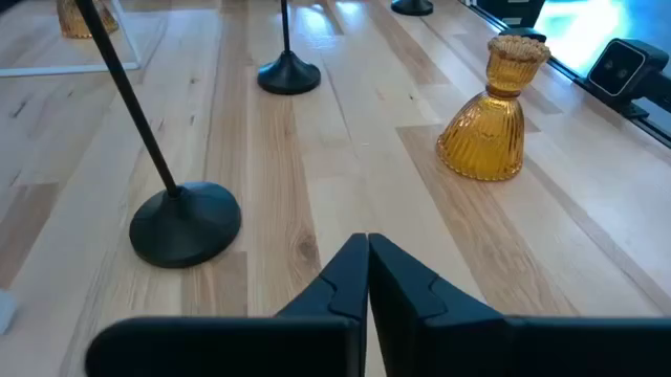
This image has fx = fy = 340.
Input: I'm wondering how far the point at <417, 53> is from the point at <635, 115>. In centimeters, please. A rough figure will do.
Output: It's about 25cm.
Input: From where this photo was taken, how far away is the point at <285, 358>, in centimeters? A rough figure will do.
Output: I'd estimate 4cm.
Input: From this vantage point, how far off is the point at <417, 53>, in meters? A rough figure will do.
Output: 0.44m.
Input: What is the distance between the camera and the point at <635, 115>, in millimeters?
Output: I'd estimate 337mm.
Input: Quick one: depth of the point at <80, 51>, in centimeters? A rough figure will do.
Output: Depth: 43cm.
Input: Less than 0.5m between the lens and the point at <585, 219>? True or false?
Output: True.
